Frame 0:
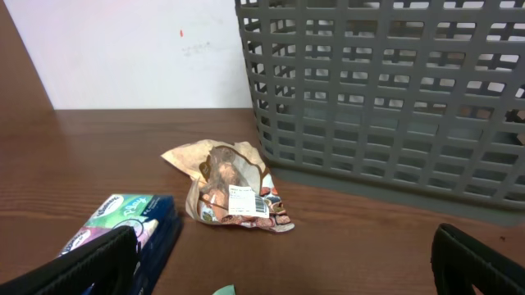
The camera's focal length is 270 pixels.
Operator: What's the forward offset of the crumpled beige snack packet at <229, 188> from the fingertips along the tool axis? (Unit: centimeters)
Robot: 19.9 centimeters
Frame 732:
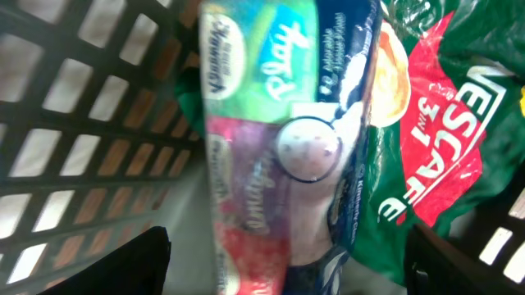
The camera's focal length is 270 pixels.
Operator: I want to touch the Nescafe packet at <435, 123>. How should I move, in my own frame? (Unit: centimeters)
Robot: 10.2 centimeters right, then 1.6 centimeters up, then 7.7 centimeters forward
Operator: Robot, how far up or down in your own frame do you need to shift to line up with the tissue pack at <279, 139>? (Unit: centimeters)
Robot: 2.5 centimeters up
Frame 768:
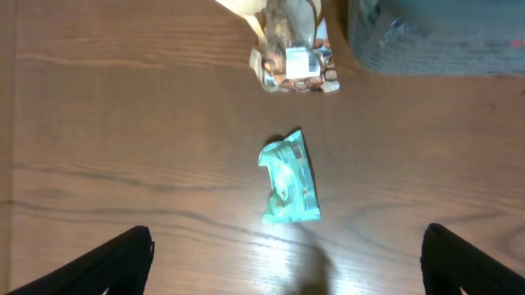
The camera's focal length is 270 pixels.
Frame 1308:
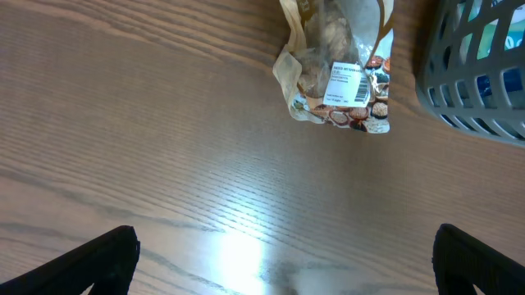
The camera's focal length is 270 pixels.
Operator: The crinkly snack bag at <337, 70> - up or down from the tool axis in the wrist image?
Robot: up
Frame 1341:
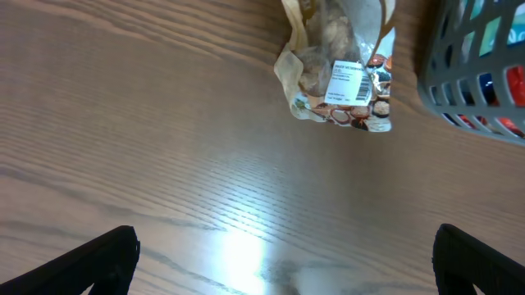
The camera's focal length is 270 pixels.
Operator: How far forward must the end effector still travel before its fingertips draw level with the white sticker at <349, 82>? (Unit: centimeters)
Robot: 18.3 centimeters
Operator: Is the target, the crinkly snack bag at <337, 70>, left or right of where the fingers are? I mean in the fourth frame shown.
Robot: right
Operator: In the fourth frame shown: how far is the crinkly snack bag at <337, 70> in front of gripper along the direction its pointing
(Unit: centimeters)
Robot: 18.1 centimeters
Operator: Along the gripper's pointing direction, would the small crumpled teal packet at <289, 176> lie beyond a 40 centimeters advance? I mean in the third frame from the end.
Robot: no
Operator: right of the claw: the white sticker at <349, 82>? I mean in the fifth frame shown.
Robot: yes
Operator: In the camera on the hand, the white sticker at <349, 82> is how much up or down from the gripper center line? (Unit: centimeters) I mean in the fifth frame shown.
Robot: 1.7 centimeters up
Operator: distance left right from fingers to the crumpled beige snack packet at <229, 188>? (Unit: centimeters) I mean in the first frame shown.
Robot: 4.2 centimeters left
